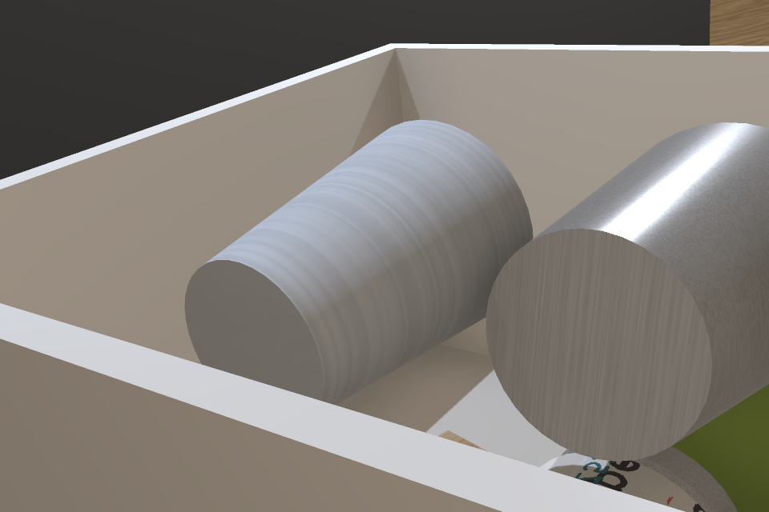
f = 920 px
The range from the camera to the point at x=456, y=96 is 45.0 cm.
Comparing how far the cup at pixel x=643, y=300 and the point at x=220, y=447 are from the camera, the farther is the cup at pixel x=643, y=300.
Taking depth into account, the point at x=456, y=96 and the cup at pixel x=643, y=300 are 25.1 cm apart.
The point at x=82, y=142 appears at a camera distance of 80.4 cm.
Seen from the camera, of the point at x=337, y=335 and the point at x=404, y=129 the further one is the point at x=404, y=129.
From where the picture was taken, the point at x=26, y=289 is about 31.2 cm away.
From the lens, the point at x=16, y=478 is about 21.4 cm away.
